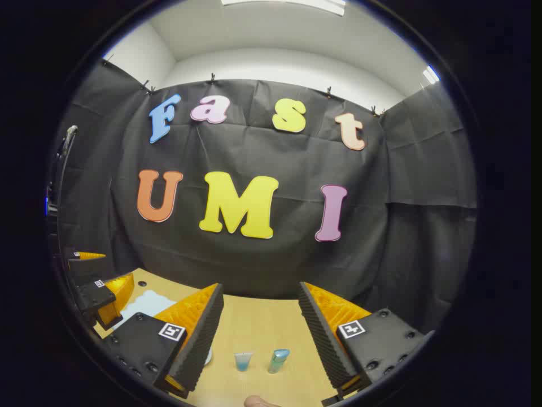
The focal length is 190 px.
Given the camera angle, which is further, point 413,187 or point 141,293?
point 413,187

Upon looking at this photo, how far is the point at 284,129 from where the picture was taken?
0.910 meters

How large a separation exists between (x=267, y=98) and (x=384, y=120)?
901 millimetres

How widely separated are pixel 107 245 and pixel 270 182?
3.579 feet

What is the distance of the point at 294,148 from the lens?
90.3cm

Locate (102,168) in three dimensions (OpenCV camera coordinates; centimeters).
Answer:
(-101.3, -28.6, 75.8)

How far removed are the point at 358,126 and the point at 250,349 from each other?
140.2 centimetres

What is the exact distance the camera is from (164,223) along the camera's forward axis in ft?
2.836

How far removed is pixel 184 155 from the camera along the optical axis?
89.6 centimetres

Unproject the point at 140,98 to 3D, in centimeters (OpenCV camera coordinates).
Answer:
(-90.1, -90.4, 87.4)

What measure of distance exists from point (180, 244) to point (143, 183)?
0.448m

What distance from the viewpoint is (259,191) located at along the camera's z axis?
2.737ft

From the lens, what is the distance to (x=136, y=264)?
2.831ft

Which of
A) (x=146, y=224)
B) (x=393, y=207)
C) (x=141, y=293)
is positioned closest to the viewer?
(x=141, y=293)

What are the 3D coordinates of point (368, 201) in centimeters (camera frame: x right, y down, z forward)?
(56.4, -2.6, 97.1)

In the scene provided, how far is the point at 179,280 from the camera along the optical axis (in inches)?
33.28

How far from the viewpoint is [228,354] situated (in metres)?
0.394

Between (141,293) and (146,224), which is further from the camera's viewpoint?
(146,224)

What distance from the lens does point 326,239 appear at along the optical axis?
2.778ft

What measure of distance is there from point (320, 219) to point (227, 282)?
582mm

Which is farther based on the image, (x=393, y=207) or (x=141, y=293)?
(x=393, y=207)

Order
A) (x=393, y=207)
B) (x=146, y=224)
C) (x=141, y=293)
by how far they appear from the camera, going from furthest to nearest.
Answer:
(x=393, y=207), (x=146, y=224), (x=141, y=293)

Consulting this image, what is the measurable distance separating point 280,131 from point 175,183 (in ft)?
2.045
